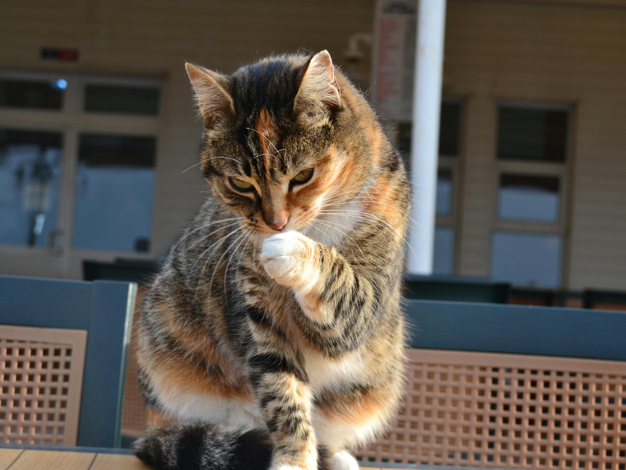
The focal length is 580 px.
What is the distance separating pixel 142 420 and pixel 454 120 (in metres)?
5.96

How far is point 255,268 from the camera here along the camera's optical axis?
1209mm

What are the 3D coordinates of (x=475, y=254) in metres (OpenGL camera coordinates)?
(1.92, -0.23, -6.90)

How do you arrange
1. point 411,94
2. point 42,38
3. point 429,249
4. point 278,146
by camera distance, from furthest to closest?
1. point 42,38
2. point 411,94
3. point 429,249
4. point 278,146

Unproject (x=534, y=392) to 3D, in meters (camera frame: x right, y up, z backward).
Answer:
(0.49, -0.35, -1.29)

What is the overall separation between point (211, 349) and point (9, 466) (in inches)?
18.4

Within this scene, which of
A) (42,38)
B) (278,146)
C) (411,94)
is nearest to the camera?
(278,146)

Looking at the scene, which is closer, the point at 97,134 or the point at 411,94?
the point at 411,94

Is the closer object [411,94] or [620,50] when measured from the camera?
[411,94]

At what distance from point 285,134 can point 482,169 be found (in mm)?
6055

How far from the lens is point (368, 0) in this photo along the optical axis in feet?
22.6

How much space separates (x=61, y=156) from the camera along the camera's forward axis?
6.94 meters

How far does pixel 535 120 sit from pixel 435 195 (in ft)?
5.82

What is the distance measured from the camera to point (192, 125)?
6.88 meters

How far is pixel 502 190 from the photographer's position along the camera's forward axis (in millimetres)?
7056

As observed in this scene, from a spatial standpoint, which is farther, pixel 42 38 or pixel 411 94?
pixel 42 38

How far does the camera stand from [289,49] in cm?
695

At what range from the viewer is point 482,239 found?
6.89 m

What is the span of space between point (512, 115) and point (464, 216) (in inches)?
53.8

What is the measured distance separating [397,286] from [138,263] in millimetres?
2090

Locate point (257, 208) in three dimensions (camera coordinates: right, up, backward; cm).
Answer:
(-12, 6, -124)

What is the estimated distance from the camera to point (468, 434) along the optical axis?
1323 millimetres

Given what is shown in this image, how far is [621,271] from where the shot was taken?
6.88 m
